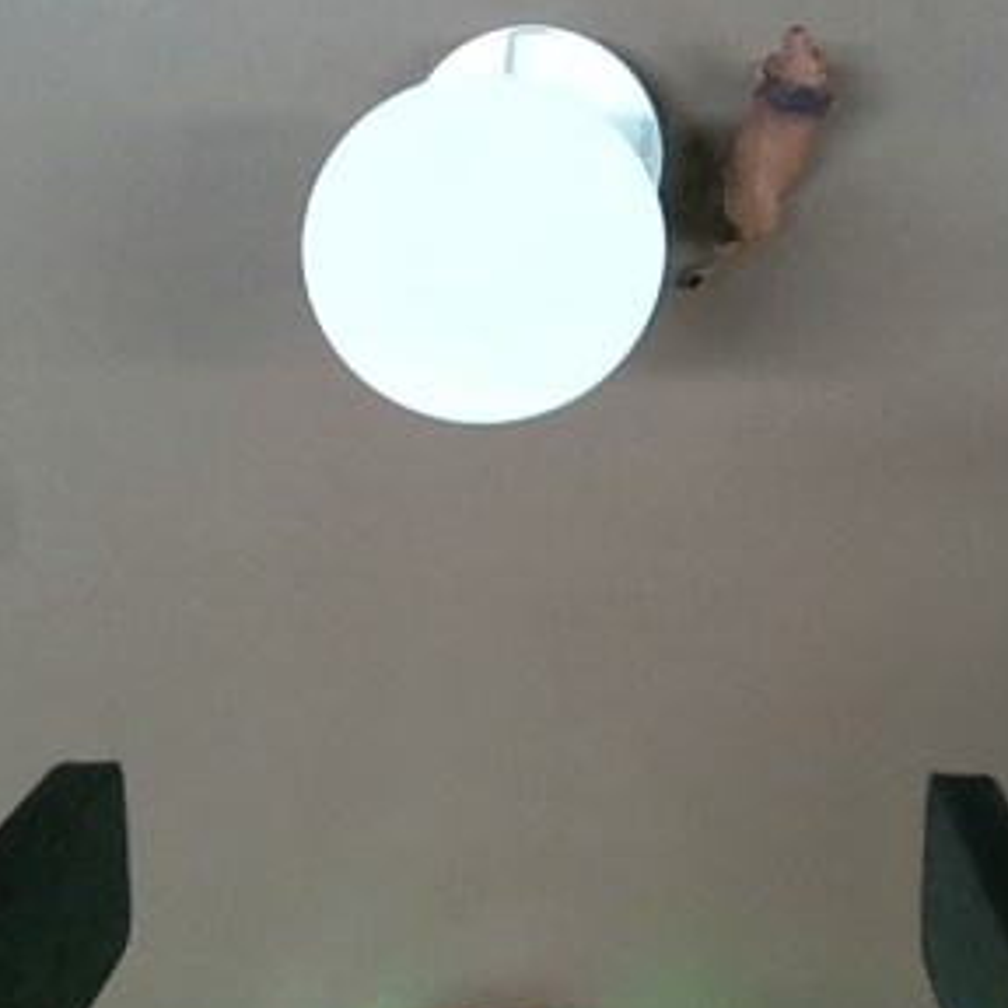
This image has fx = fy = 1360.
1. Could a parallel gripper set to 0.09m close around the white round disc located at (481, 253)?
No.
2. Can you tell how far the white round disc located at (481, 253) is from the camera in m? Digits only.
0.43
